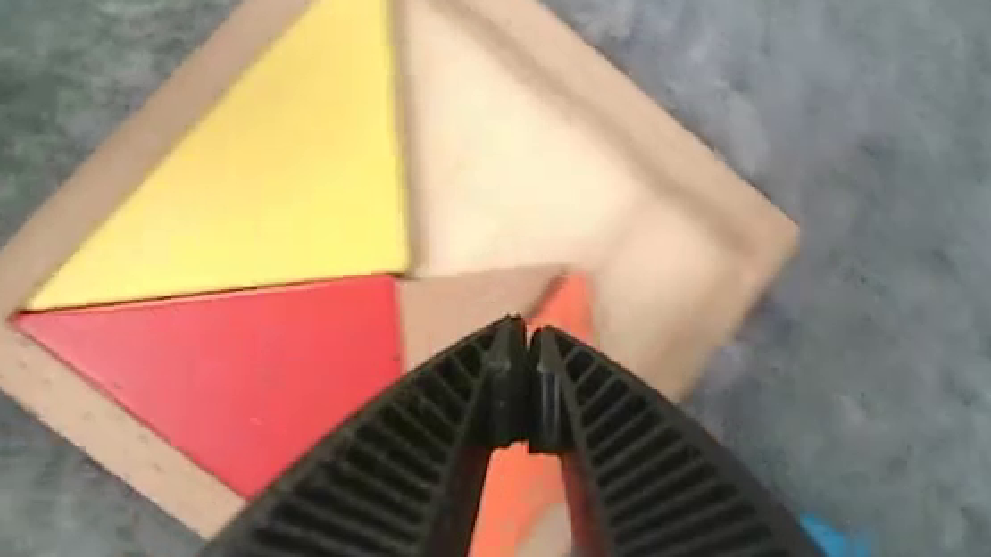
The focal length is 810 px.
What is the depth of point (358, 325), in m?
0.16
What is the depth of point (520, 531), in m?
0.16
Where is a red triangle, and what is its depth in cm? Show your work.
Location: (234, 368)
Opposite edges: (207, 296), (228, 485)
Size in the image = √((228 - 207)² + (485 - 296)²) = 190 px
Real size ≈ 3.6 cm
Depth = focal length · real size / size in the image = 810 · 3.6 / 190 = 15.3 cm
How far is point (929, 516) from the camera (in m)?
0.19
